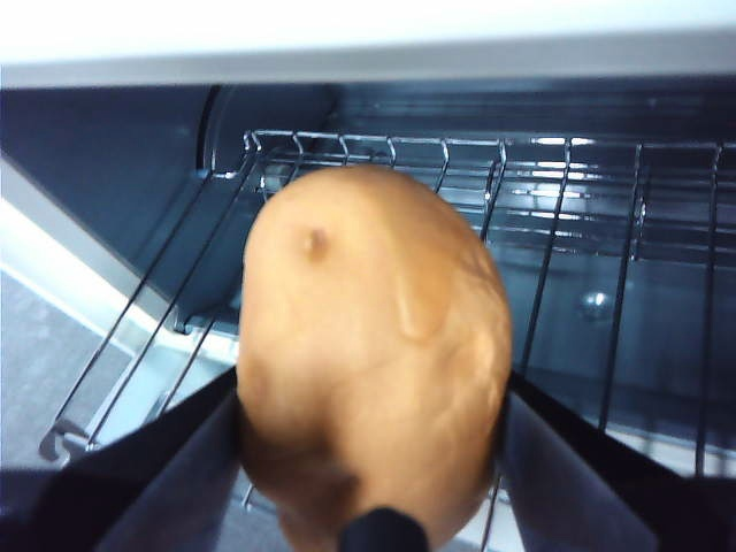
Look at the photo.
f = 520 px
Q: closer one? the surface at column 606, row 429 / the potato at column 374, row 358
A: The potato at column 374, row 358, it seems.
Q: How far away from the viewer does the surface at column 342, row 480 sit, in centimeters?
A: About 9.1 cm.
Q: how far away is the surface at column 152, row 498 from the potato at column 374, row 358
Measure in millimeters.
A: Around 40 mm.
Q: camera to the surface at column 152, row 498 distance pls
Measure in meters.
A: About 0.079 m from the camera.
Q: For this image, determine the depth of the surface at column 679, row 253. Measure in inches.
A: I'd say 8.2 in.
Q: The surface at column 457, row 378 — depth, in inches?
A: It's 3.6 in away.
